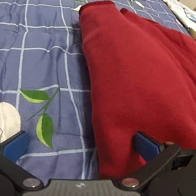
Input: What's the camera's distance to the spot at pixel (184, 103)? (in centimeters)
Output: 17.0 centimeters or so.
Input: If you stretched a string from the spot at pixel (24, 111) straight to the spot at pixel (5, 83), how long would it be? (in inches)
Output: I'd say 1.5 inches.
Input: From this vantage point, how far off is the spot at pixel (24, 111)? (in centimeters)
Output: 15.0 centimeters, roughly.
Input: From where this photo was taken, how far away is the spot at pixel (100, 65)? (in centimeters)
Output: 17.8 centimeters from the camera.
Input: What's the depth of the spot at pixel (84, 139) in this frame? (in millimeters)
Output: 162 millimeters or so.
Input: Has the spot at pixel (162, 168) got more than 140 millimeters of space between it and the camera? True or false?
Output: False
